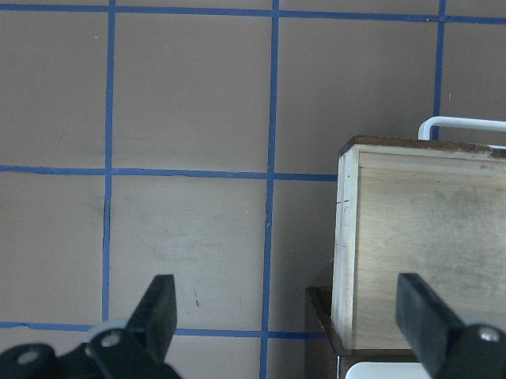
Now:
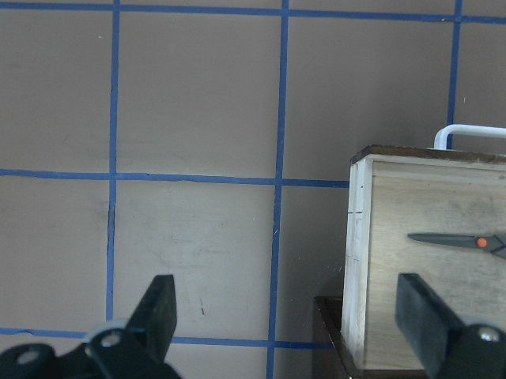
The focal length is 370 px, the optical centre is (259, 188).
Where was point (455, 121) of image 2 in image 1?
[439, 115]
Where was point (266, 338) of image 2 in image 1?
[259, 329]
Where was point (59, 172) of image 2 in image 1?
[56, 168]
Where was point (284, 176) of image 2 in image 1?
[276, 170]
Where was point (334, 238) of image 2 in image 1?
[324, 230]
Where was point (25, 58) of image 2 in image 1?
[23, 56]
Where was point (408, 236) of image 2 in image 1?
[394, 225]
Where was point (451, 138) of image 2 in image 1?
[436, 132]
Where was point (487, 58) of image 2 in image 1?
[470, 55]
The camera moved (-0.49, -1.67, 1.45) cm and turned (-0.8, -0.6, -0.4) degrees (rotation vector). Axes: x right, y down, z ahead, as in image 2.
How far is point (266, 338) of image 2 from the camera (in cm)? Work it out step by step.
Same point in image 1: (259, 329)
Lens distortion: small
With the camera's turn undone = (259, 329) rotated by (0.8, 0.6, 0.4) degrees = (262, 323)
Parallax in y = 323 − 338 = -15 px
Pixels from centre = 323 − 188 = 135 px
Depth = (focal length × move down − pixels from centre × move ahead) ÷ parallax = (370 × (-1.67) − 135 × 1.45) ÷ (-15) = (-617.9 − 195.75) ÷ (-15) = -813.65 ÷ (-15) = 54.2 cm
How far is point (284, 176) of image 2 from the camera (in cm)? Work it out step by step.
Same point in image 1: (276, 170)
Lens distortion: small
With the camera's turn undone = (276, 170) rotated by (0.8, 0.6, 0.4) degrees = (280, 165)
Parallax in y = 165 − 176 = -11 px
Pixels from centre = 165 − 188 = -23 px
Depth = (focal length × move down − pixels from centre × move ahead) ÷ parallax = (370 × (-1.67) − (-23) × 1.45) ÷ (-11) = (-617.9 − (-33.35)) ÷ (-11) = -584.55 ÷ (-11) = 53.1 cm
